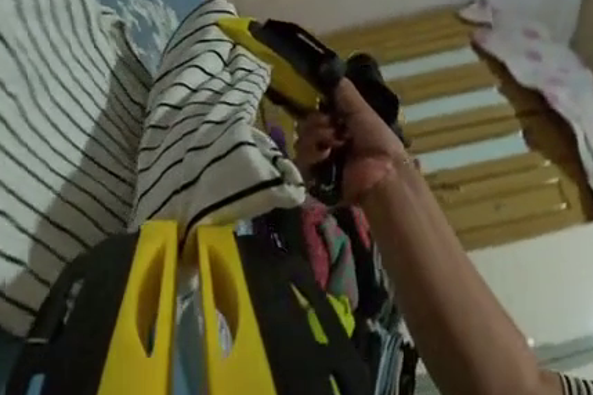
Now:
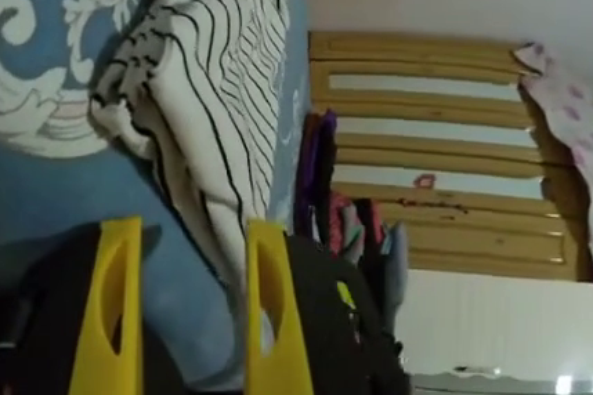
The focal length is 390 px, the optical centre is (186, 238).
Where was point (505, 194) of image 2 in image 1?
[489, 158]
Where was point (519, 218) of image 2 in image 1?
[510, 178]
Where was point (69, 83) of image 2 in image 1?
out of view
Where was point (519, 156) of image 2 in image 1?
[492, 116]
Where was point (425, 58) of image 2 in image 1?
[372, 48]
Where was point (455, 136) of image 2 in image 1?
[423, 115]
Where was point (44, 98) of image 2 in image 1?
out of view
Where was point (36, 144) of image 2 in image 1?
out of view
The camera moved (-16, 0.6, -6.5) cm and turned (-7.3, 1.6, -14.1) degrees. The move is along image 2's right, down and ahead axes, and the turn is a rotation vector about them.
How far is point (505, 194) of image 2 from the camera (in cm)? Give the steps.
In image 1: (489, 158)
Lens distortion: too large to triangulate
Depth by eye ≈ 215.3 cm
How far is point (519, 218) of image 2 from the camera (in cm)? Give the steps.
In image 1: (510, 178)
Lens distortion: too large to triangulate
Depth by eye ≈ 205.4 cm
